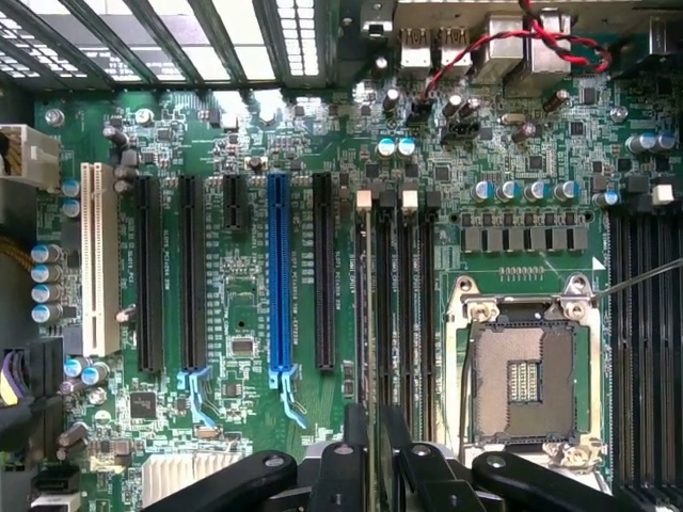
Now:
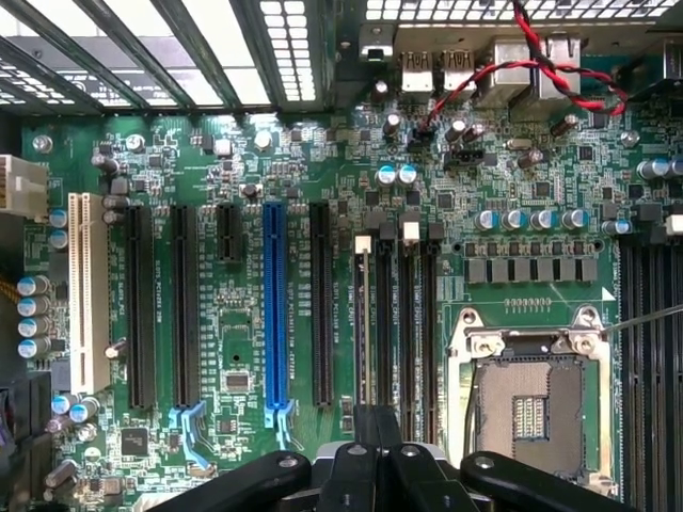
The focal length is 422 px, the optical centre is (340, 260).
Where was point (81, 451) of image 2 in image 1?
[92, 414]
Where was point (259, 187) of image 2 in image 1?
[264, 159]
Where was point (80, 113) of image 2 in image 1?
[91, 88]
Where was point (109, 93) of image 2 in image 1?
[119, 69]
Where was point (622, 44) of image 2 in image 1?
[611, 21]
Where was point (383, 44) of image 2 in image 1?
[383, 19]
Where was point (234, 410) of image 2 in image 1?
[239, 374]
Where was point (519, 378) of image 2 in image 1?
[513, 343]
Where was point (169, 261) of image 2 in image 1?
[177, 231]
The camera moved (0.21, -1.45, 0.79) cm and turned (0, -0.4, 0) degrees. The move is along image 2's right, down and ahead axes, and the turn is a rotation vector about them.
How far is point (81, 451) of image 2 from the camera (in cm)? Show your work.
In image 1: (92, 414)
Lens distortion: small
Corrected for the turn = (92, 414) rotated by (0, 0.4, 0) degrees = (96, 413)
Shift in y = 413 - 451 = -38 px
Pixels from centre = 413 - 260 = 153 px
Depth = (focal length * move down - pixels from centre * move ahead) / shift = (422 * (-1.45) - 153 * 0.79) / (-38) = (-611.9 - 120.87) / (-38) = -732.77 / (-38) = 19.3 cm
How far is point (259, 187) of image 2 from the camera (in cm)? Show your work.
In image 1: (264, 159)
Lens distortion: small
Corrected for the turn = (264, 159) rotated by (0, 0.4, 0) degrees = (267, 159)
Shift in y = 159 - 187 = -28 px
Pixels from centre = 159 - 260 = -101 px
Depth = (focal length * move down - pixels from centre * move ahead) / shift = (422 * (-1.45) - (-101) * 0.79) / (-28) = (-611.9 - (-79.79)) / (-28) = -532.11 / (-28) = 19.0 cm
